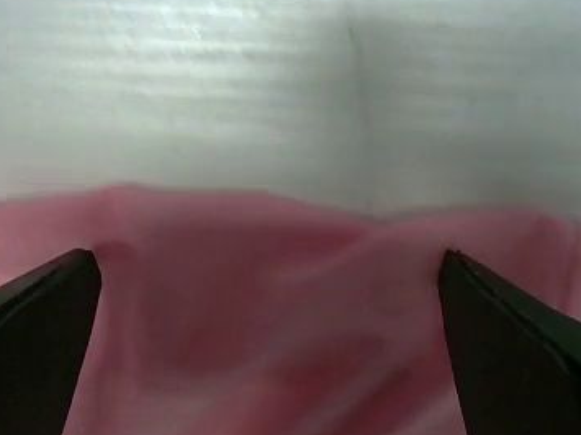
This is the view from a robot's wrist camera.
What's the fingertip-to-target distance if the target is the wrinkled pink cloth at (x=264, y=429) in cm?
4.5 cm
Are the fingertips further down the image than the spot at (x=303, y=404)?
no
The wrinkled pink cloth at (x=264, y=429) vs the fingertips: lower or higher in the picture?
lower
